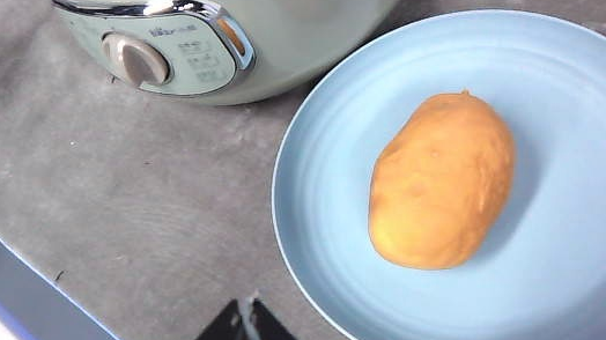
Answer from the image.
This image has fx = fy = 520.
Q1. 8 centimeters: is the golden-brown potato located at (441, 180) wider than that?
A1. No

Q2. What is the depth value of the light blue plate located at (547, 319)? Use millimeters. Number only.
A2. 248

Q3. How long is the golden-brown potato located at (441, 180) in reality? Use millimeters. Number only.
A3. 88

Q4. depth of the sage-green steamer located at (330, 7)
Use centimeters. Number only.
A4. 27.9

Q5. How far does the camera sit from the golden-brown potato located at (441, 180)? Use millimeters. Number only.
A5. 235

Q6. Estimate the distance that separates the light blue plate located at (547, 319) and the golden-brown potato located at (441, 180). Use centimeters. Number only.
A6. 8.6

